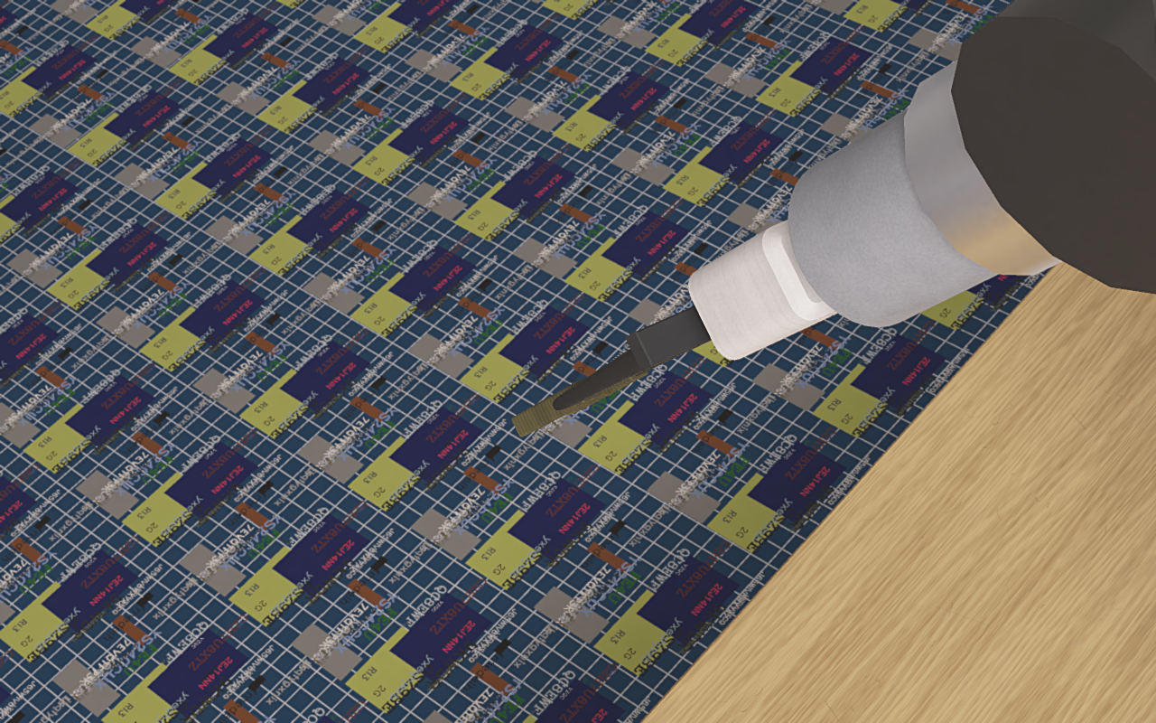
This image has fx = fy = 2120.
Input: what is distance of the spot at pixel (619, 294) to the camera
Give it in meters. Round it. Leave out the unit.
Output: 2.1
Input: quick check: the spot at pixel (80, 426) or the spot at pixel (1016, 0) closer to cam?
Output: spot at pixel (1016, 0)
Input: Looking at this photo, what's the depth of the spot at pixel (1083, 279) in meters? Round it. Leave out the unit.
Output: 1.2
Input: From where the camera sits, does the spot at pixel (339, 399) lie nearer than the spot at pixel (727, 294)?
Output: nope
